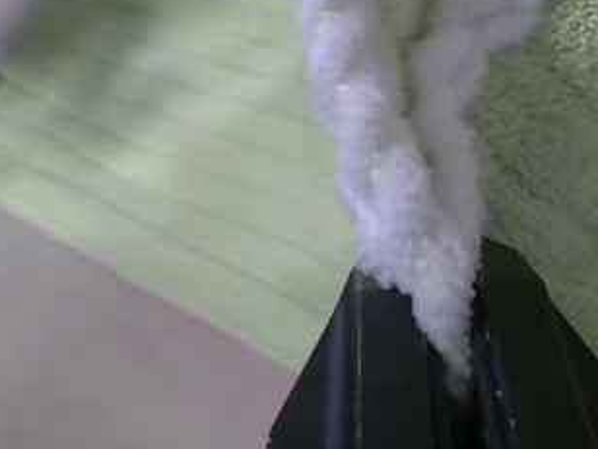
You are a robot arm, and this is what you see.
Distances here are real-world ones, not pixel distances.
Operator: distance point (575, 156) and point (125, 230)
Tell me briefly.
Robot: Just about 18.4 centimetres.
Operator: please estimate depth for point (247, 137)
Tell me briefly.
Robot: The depth is 25.2 centimetres.
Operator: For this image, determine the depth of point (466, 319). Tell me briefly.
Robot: 7.1 centimetres.
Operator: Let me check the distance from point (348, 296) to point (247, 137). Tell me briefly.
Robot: Close to 18.3 centimetres.
